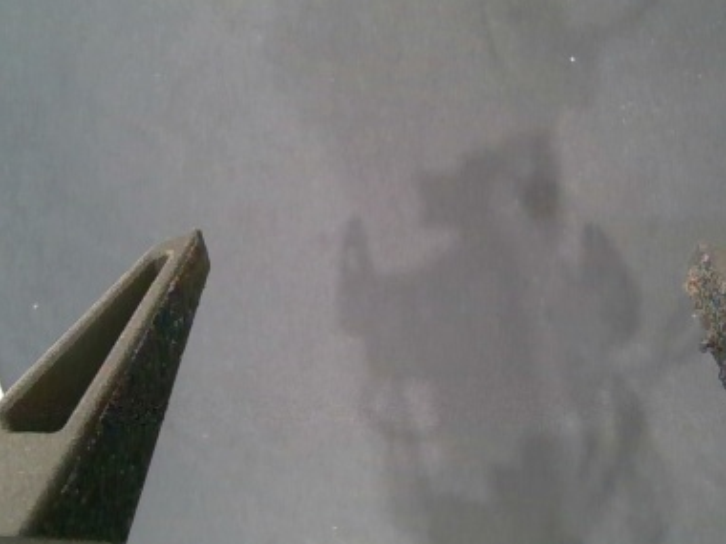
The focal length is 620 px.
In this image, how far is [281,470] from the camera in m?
0.318

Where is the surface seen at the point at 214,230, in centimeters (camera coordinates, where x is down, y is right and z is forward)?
(-2.0, -7.0, 29.8)

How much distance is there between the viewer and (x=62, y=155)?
0.305 metres

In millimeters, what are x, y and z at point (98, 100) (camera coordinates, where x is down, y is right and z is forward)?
(-81, -123, 296)

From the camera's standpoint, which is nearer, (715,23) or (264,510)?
(715,23)

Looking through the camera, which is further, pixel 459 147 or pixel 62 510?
pixel 459 147

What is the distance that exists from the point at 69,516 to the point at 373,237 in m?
0.220

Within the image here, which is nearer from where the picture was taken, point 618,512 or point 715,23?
point 715,23

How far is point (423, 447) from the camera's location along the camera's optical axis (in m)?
0.301

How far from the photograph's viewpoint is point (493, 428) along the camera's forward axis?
0.292 meters

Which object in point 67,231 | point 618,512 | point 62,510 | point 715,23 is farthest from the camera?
point 67,231

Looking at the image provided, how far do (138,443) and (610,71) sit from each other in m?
0.234

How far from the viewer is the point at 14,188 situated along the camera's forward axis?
31.3 centimetres

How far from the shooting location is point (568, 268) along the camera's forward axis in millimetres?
270

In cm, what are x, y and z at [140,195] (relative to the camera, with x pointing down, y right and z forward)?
(-3.7, -10.6, 30.2)

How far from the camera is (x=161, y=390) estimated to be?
103 millimetres

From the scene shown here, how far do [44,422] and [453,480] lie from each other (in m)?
0.249

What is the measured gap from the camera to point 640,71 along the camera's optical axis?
24.8 centimetres

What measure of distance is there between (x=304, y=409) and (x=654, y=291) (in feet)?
0.568

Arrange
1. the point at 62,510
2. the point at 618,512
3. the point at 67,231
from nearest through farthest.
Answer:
the point at 62,510 → the point at 618,512 → the point at 67,231

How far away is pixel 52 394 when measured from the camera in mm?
86

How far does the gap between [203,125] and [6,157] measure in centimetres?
10.4

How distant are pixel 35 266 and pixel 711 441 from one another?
336 millimetres
